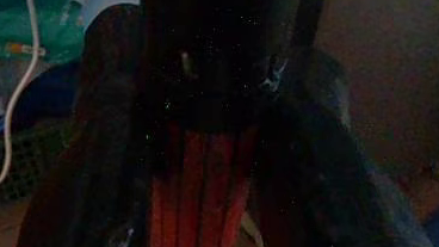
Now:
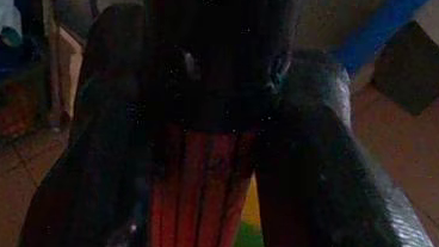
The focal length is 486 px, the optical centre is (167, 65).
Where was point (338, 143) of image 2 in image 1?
on the gripper
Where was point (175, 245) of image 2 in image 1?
on the gripper
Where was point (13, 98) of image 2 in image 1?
hidden
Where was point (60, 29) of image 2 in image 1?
hidden
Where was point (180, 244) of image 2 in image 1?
on the gripper
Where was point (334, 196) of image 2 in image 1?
on the gripper
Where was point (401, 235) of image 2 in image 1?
on the gripper
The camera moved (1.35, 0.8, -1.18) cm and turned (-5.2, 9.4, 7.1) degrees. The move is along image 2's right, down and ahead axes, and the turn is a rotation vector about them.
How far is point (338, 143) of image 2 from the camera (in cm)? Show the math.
Same point in image 1: it moves with the camera, so can't triangulate
Estimated depth ≈ 7.0 cm
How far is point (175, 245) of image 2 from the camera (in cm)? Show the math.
Same point in image 1: it moves with the camera, so can't triangulate
Estimated depth ≈ 10.6 cm
